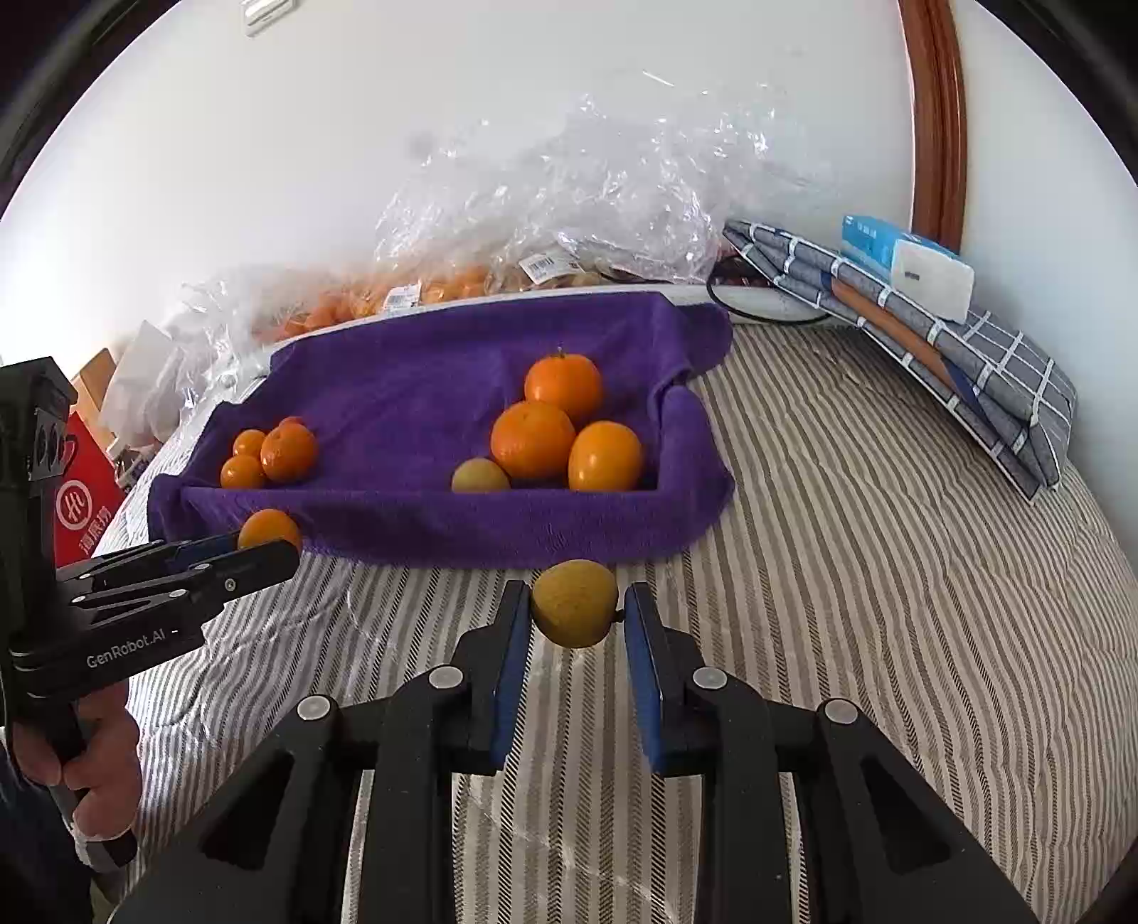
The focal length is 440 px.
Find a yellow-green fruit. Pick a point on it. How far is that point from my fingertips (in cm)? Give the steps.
Where the fingertips would meet: pixel (580, 604), depth ≈ 12.9 cm
Yellow-green fruit: pixel (575, 595), depth ≈ 11.3 cm
Ahead = object depth − fingertip depth = 11.3 − 12.9 = -1.6 cm
Right of the fingertips ≈ -0.2 cm
Down from the fingertips ≈ -0.7 cm
Distance = √(ahead² + right² + down²) = √((-1.6)² + (-0.2)² + (-0.7)²) = 1.8 cm
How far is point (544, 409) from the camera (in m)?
0.20
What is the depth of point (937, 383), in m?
0.20
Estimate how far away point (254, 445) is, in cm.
24.7
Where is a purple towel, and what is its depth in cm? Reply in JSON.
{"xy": [400, 399], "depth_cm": 29.0}
